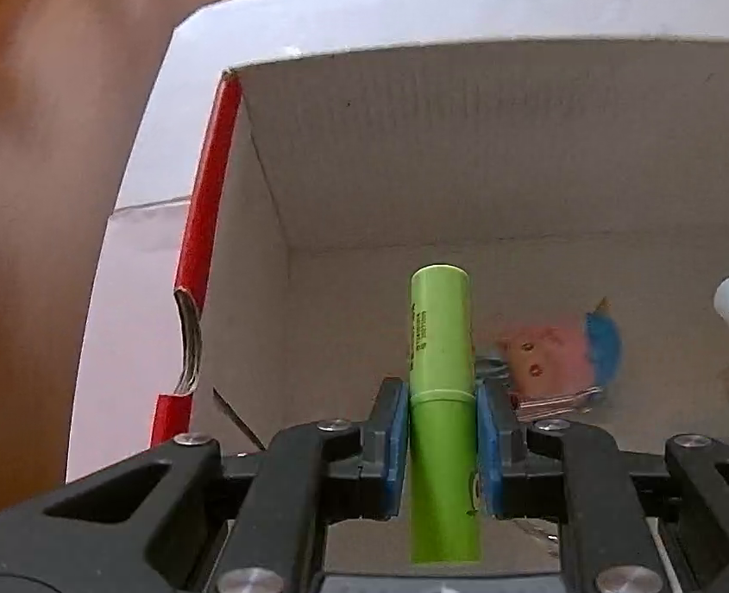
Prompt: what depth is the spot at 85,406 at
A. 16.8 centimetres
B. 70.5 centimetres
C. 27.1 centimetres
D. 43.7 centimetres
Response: C

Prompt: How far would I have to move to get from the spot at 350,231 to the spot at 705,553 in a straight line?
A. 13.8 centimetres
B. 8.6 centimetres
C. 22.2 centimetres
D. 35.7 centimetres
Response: C

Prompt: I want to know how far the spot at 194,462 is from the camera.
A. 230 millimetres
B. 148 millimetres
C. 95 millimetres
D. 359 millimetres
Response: C

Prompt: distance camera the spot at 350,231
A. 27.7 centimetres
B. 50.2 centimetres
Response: A

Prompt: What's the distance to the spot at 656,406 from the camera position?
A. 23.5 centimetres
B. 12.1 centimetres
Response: A

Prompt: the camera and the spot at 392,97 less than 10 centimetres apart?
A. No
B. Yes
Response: A

